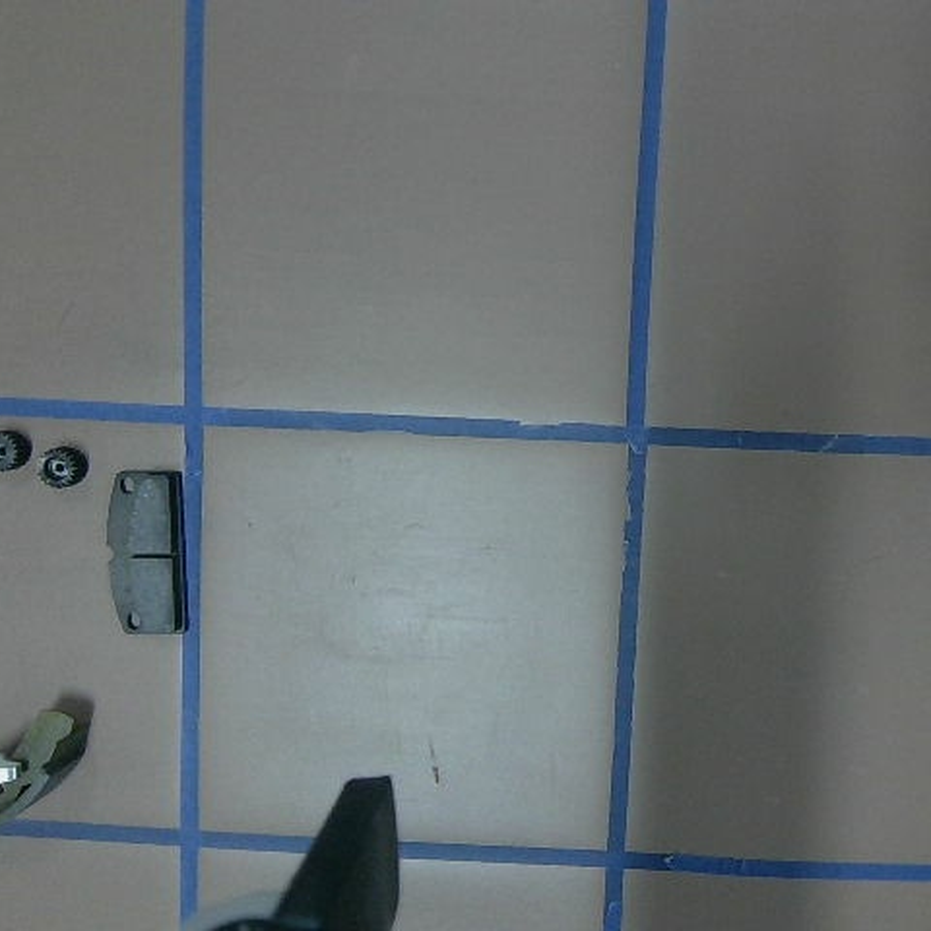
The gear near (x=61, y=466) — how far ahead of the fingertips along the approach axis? 32.9 cm
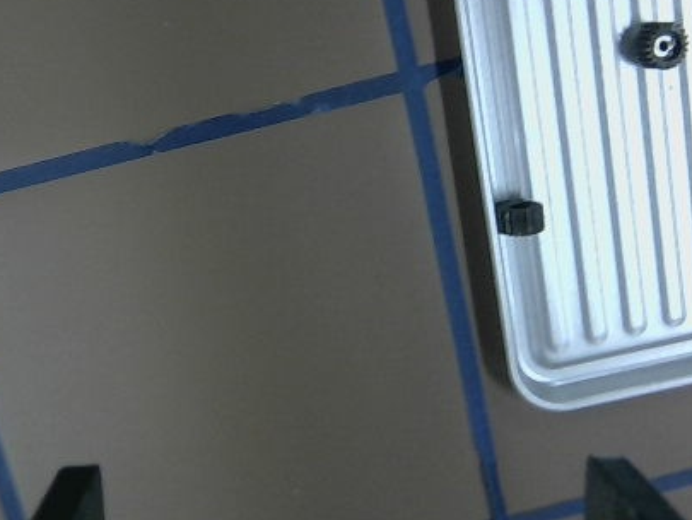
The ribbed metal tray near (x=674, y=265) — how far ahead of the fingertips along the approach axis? 23.7 cm
